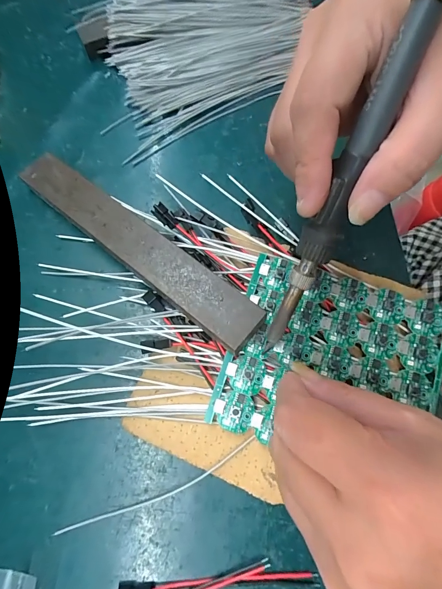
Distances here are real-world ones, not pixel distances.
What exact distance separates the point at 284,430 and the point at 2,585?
0.165m

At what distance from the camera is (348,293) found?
202 millimetres

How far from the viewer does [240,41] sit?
0.286 metres

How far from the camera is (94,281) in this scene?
0.759 ft

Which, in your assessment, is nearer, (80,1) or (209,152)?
(209,152)

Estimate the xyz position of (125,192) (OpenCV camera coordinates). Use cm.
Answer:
(-7.3, -7.9, 25.4)

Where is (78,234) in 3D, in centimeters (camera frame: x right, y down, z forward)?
(-10.3, -4.3, 24.0)

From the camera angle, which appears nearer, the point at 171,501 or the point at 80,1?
the point at 171,501

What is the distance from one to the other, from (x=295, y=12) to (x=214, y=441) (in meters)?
0.357

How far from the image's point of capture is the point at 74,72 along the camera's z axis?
0.299 m

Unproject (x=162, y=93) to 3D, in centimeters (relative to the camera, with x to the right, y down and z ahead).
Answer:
(-4.9, -17.0, 27.9)

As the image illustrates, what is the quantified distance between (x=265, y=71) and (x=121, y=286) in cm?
22.6

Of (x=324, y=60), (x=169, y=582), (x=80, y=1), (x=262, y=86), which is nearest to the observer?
(x=324, y=60)

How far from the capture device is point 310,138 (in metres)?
0.134

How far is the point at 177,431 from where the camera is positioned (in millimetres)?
195

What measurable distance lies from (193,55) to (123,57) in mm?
63

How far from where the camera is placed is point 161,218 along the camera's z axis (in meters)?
0.213

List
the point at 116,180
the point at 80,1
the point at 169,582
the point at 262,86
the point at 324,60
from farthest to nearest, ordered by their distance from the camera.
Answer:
the point at 80,1 > the point at 262,86 > the point at 116,180 > the point at 169,582 > the point at 324,60

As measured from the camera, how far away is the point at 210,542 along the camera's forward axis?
17.7 centimetres

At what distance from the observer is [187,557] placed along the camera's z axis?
17.5cm

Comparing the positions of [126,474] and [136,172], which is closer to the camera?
[126,474]

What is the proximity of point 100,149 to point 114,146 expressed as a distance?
0.013 m
